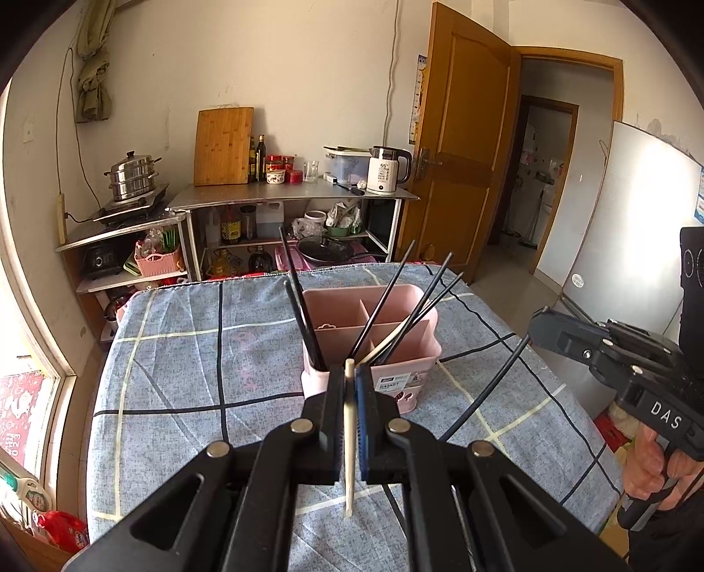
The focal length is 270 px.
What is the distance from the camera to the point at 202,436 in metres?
0.26

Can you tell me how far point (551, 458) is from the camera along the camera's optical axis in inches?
10.20

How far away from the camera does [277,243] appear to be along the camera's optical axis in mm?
1512

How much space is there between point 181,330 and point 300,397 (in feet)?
0.80

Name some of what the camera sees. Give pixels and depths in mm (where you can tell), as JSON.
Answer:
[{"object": "pink plastic divided utensil basket", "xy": [396, 379], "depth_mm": 283}, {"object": "slim cream chopstick", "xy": [349, 440]}]

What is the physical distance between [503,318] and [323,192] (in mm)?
1510

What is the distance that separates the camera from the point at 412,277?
24.40 inches

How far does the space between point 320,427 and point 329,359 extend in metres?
0.21

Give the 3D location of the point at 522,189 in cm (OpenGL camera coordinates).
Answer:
(231.0, 149.2, -281.1)

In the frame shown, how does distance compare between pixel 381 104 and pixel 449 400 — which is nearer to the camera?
pixel 449 400

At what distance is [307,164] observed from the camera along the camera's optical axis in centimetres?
130.9

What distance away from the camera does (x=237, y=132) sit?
1118 mm

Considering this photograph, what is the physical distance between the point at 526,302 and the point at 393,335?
7.548 ft

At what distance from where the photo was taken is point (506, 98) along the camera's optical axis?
1.14m

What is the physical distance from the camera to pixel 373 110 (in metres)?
1.33

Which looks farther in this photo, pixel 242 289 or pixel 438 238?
pixel 438 238

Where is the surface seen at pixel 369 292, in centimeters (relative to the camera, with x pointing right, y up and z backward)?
(2.6, 1.2, -32.2)

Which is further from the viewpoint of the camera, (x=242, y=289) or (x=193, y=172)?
(x=193, y=172)
